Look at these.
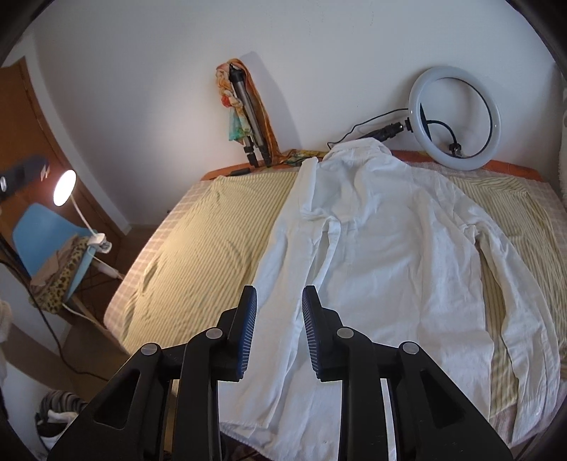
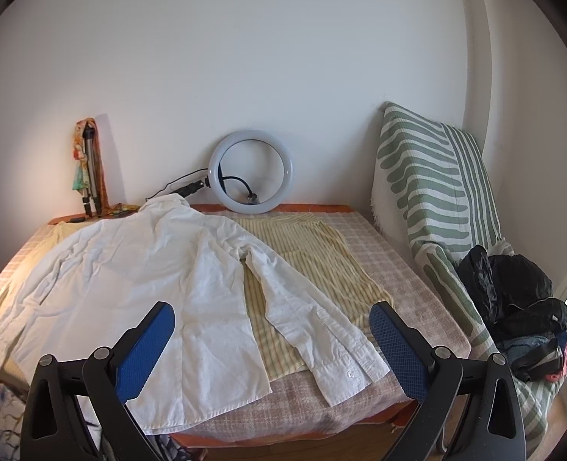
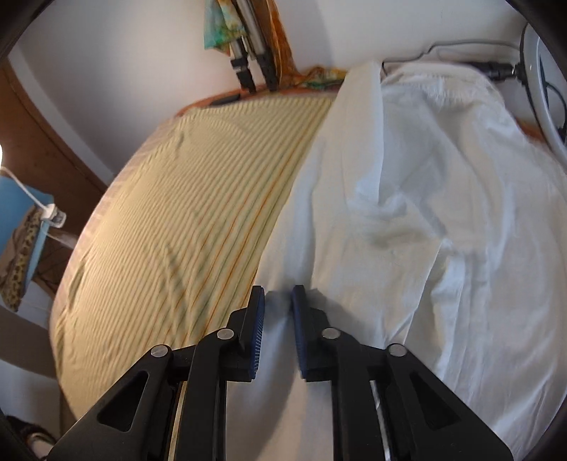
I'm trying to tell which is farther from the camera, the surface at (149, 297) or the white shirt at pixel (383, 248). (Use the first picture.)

the surface at (149, 297)

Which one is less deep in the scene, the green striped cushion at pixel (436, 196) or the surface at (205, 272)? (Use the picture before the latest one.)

the surface at (205, 272)

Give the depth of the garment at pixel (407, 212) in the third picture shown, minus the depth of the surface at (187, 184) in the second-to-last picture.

-53.7 cm

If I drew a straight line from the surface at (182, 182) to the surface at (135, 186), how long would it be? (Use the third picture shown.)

roughly 11.9 cm

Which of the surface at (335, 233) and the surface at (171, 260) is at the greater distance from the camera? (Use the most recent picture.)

the surface at (171, 260)

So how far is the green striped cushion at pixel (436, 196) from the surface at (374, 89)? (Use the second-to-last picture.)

roughly 37.8 cm

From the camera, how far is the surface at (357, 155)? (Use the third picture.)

roughly 13.5 cm

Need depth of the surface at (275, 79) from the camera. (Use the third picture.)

roughly 26.7 cm

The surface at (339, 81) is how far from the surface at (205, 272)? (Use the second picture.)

roughly 62.6 cm

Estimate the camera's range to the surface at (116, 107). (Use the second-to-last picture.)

roughly 46.0 cm

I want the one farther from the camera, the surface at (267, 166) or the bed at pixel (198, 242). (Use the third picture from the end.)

the surface at (267, 166)

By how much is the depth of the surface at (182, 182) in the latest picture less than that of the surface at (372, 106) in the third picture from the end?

19.5 cm

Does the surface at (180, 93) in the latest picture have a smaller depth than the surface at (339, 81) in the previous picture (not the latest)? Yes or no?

yes

